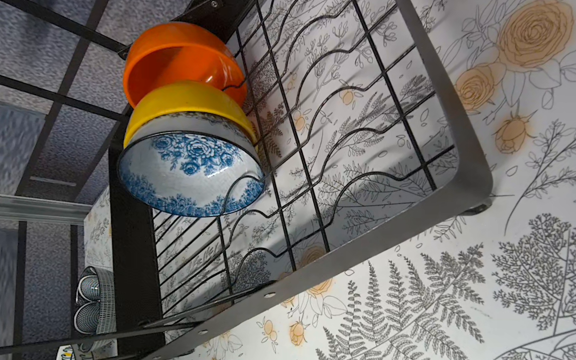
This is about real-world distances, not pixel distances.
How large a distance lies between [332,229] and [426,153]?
0.095m

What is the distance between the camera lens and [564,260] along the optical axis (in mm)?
154

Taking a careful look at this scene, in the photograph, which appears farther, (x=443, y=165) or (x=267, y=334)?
(x=267, y=334)

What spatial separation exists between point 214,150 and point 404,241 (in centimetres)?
21.2

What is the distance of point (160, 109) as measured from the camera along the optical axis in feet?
0.931

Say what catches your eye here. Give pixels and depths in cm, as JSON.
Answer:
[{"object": "yellow bowl", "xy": [190, 102], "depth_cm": 28.8}, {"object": "orange bowl", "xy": [185, 57], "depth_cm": 37.3}, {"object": "blue-flowered bowl", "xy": [190, 171], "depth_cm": 36.1}]

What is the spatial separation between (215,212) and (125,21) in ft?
0.955

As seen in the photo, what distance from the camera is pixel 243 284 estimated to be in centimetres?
35.0

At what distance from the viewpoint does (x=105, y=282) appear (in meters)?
0.498

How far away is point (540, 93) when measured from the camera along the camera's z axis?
0.179 m

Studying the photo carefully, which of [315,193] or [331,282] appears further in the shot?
[315,193]

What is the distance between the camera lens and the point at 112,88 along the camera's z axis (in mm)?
575

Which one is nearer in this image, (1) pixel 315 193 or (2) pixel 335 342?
(2) pixel 335 342

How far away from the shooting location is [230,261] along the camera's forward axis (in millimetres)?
373

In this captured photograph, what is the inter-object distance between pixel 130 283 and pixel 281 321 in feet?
0.716

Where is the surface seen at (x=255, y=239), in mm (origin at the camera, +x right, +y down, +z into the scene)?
(-31, 59, 347)

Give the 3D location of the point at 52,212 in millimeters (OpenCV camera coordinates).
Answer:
(-498, 72, 792)

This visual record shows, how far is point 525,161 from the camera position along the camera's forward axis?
178 mm
